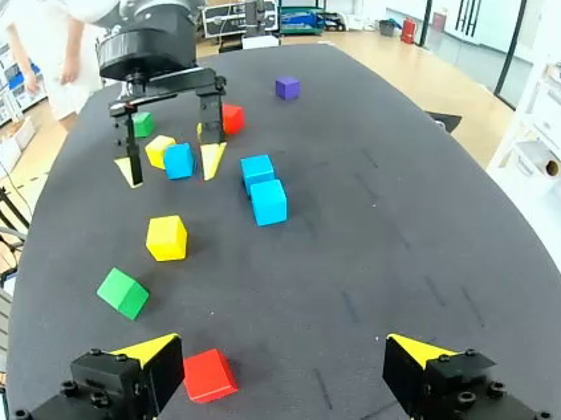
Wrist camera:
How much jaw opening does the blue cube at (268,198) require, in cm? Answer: Looks like 3.2 cm.
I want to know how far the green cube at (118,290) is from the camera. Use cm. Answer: I'd say 19.8 cm.
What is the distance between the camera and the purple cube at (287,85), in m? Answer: Roughly 0.411 m from the viewpoint.
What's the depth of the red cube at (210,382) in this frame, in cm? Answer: About 16.3 cm.
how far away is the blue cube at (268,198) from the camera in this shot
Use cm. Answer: That's 25.7 cm.
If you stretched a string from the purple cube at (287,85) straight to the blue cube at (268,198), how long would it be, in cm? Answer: The distance is about 26.5 cm.
